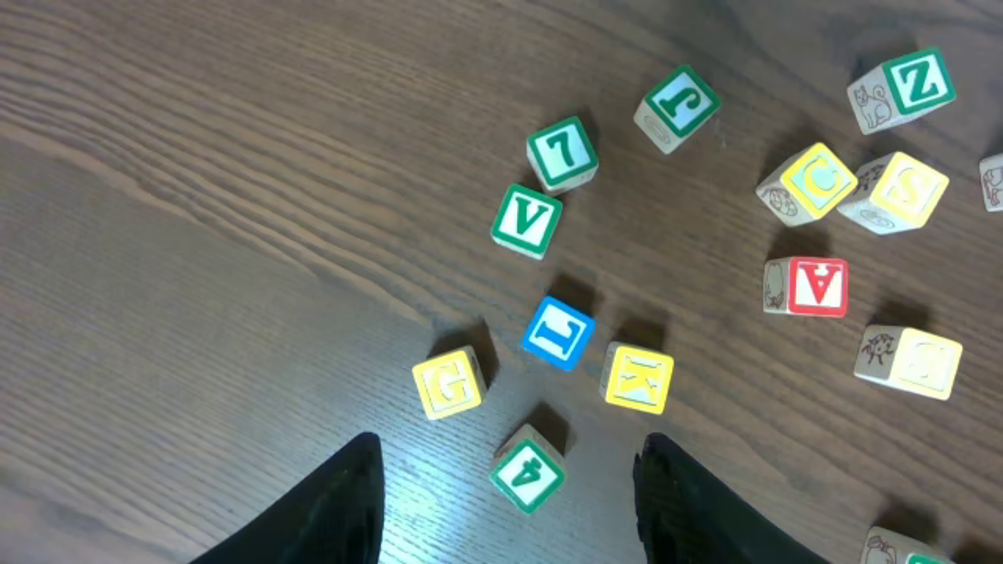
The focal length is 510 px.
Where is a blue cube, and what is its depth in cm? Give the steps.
Position in the image: (558, 334)
Opposite edges: (533, 321), (585, 347)
Span in pixels = √((585 − 533)² + (347 − 321)²) = 58 px
Physical span ≈ 3.0 cm
Distance from the camera = focal length × physical span / span in pixels = 510 × 3.0 / 58 = 26.4 cm
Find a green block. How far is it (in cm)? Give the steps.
Position in the image: (527, 218)
Opposite edges: (515, 249), (537, 194)
Span in pixels = √((537 − 515)² + (249 − 194)²) = 59 px
Physical span ≈ 3.1 cm
Distance from the camera = focal length × physical span / span in pixels = 510 × 3.1 / 59 = 26.8 cm
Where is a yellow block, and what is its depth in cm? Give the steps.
Position in the image: (447, 375)
Opposite edges: (420, 393), (480, 373)
Span in pixels = √((480 − 420)² + (393 − 373)²) = 63 px
Physical span ≈ 3.3 cm
Distance from the camera = focal length × physical span / span in pixels = 510 × 3.3 / 63 = 26.7 cm
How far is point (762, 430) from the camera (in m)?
0.284
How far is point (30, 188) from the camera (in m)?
0.315
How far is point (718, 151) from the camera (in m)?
0.291
